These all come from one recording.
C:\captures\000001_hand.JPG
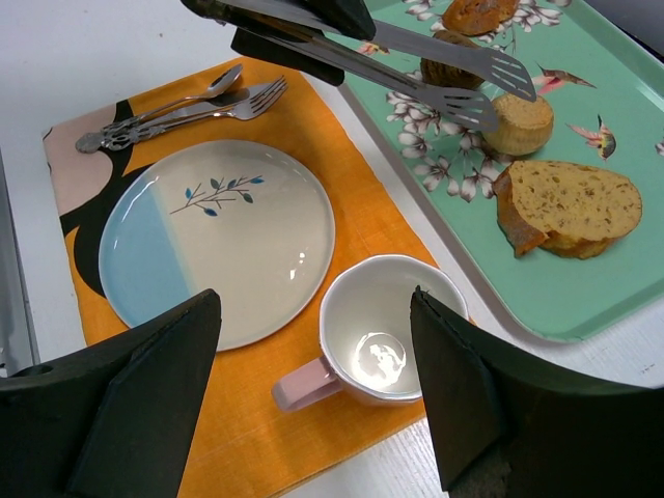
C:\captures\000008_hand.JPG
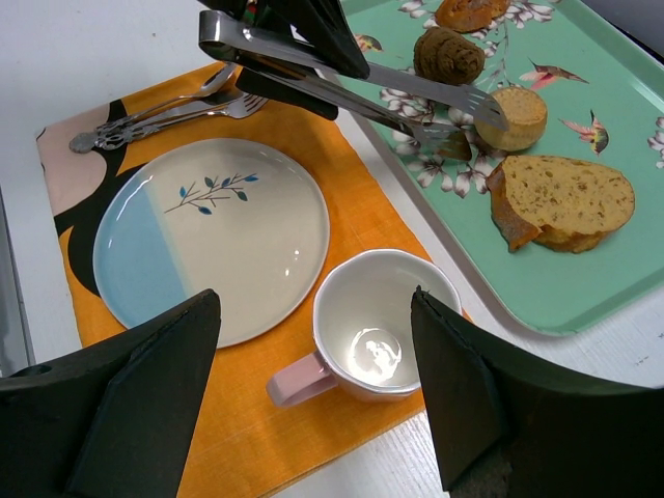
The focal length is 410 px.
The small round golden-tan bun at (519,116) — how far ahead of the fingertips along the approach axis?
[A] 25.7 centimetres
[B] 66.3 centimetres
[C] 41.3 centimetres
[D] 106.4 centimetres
[A]

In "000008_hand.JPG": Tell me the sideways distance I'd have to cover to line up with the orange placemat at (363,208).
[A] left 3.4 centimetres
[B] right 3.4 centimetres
[B]

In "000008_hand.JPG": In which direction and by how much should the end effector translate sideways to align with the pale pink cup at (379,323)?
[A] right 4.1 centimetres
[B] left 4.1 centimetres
[A]

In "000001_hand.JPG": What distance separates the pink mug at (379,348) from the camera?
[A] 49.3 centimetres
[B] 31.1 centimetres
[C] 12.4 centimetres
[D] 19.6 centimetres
[B]

